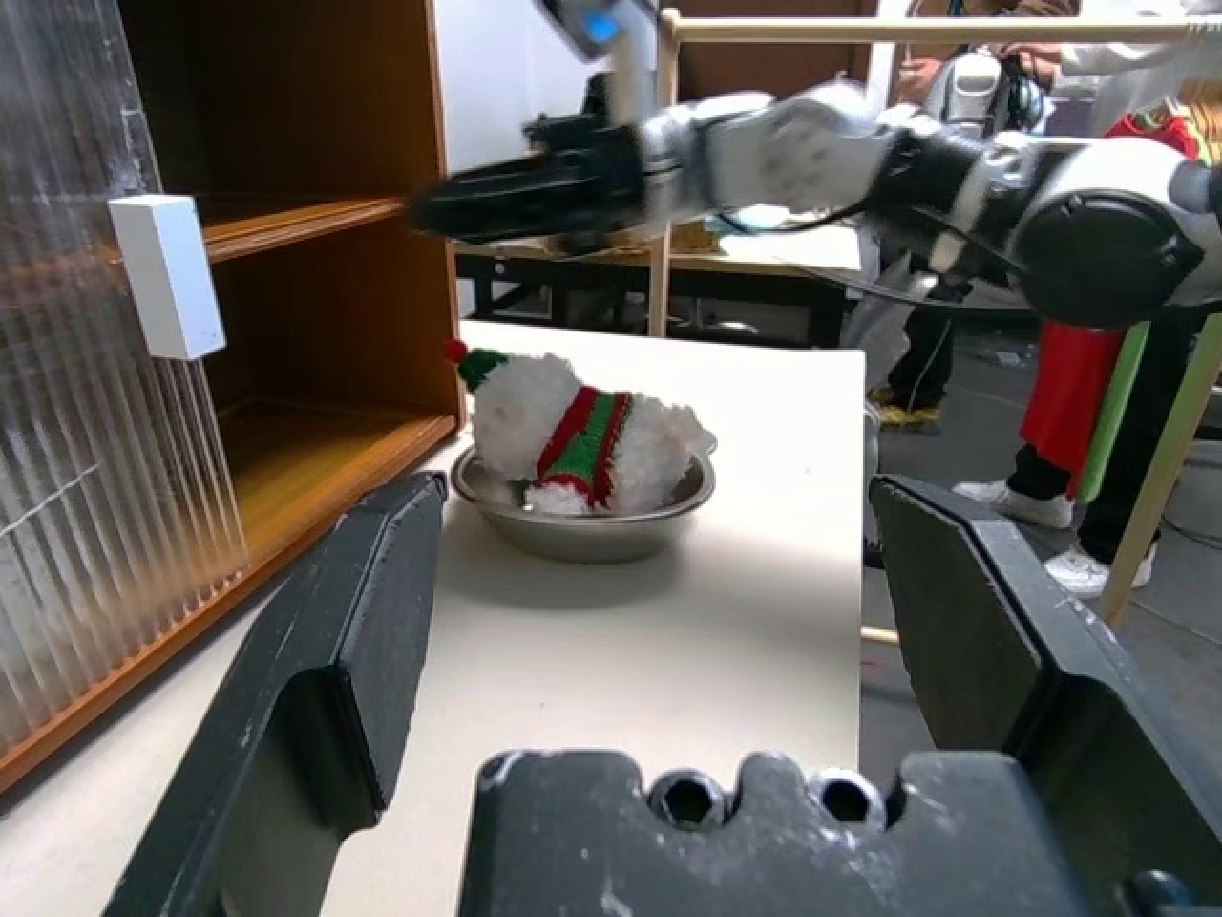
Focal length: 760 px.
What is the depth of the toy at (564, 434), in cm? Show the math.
True size ≈ 7.2 cm
Opposite edges: (535, 509), (584, 386)
Size in pixels = √((584 - 535)² + (509 - 386)²) = 132 px
Depth = focal length × true size / size in pixels = 760 × 7.2 / 132 = 41.5 cm
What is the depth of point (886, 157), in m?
0.346
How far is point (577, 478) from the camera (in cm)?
39.5
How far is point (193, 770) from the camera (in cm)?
6.0
